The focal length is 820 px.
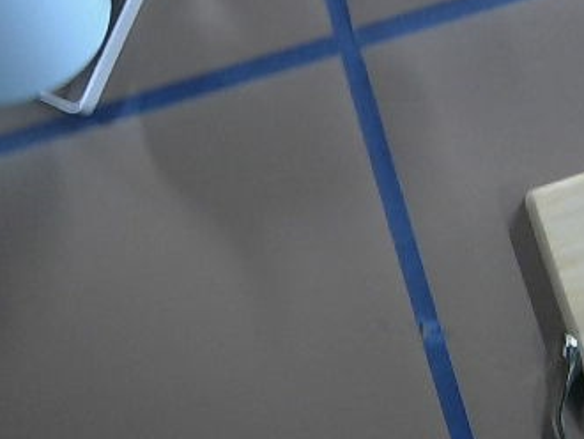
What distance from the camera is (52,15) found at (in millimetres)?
273

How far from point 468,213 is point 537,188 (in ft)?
0.109

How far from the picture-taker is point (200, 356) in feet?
1.249

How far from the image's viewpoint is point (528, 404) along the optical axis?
1.198 ft

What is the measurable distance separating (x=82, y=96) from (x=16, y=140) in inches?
1.51

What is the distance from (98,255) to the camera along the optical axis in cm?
38.7

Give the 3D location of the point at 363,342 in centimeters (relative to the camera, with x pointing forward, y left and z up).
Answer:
(37.4, -3.3, -5.6)

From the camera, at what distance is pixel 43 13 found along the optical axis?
271 millimetres

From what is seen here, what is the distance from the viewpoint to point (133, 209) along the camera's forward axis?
386mm

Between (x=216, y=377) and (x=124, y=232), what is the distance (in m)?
0.079

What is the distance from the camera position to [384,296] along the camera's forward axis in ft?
1.224

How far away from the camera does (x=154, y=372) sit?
382mm

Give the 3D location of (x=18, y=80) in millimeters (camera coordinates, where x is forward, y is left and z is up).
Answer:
(285, 93, 48)

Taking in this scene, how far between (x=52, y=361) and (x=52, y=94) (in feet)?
0.404

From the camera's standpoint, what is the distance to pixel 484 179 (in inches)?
14.57

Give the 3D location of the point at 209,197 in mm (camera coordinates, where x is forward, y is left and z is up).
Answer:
(383, 38, 10)

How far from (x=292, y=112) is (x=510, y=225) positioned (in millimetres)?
112

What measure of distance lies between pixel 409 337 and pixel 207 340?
0.301 ft
